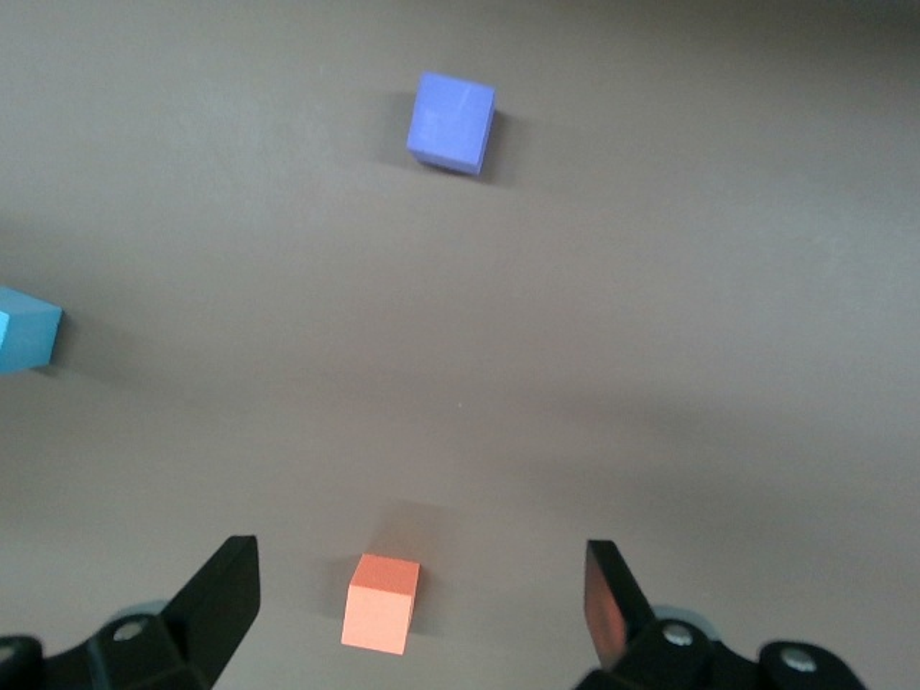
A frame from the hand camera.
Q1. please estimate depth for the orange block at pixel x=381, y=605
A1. 51.9 cm

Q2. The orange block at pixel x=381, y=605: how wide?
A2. 6.3 cm

